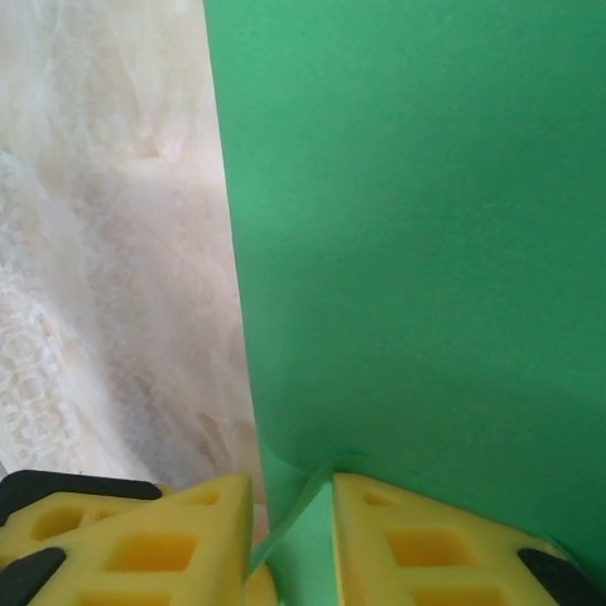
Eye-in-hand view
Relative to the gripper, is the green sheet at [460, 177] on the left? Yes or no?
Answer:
No.
